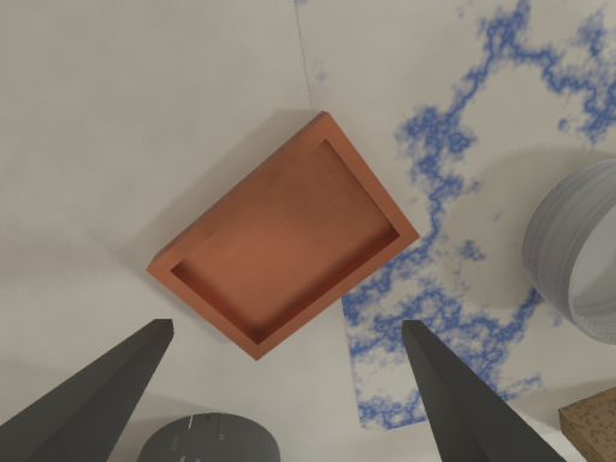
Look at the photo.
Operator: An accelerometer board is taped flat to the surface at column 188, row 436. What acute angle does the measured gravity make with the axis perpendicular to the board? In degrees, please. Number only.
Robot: 87
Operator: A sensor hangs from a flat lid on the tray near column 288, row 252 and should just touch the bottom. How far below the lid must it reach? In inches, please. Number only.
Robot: 0.3
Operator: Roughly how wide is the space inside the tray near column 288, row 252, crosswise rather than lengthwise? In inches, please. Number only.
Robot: 2.1
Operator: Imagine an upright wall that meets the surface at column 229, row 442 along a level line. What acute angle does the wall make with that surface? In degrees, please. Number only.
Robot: 3
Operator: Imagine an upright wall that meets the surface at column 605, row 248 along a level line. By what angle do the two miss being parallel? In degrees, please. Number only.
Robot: 90
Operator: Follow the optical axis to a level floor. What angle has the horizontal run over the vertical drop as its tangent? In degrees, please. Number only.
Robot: 23
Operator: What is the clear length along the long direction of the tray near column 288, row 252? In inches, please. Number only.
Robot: 3.3
